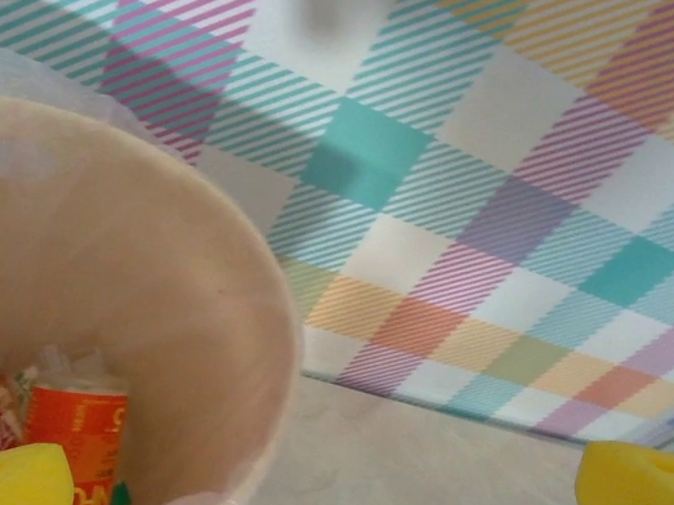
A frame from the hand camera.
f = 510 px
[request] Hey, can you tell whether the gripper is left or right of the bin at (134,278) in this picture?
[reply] Right
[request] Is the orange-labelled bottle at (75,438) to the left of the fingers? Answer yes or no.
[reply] Yes
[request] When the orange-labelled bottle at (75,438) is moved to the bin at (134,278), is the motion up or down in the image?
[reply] Up
